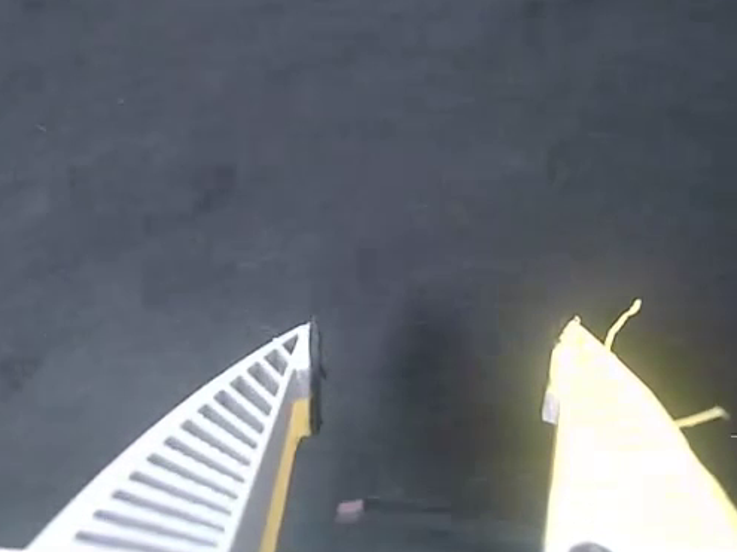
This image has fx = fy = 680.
**Question:** Looking at this photo, what's the depth of pixel (252, 528)?
**Answer:** around 8.8 cm

**Question:** Is it more than 18 cm from the camera to pixel (715, 542)?
**Answer:** no

**Question:** Give an estimate of the distance between pixel (262, 396) and pixel (252, 528).
**Answer:** around 2.2 cm

**Question:** Report the point-to-point distance between pixel (715, 542) and pixel (235, 342).
**Answer:** around 10.6 cm

**Question:** Let me know whether pixel (207, 497) is farther from the camera than 20 cm.
**Answer:** no

**Question:** is pixel (235, 342) behind pixel (262, 396) depth-wise
**Answer:** yes

**Question:** How far does the camera sit from pixel (396, 337)?
**Answer:** around 15.1 cm

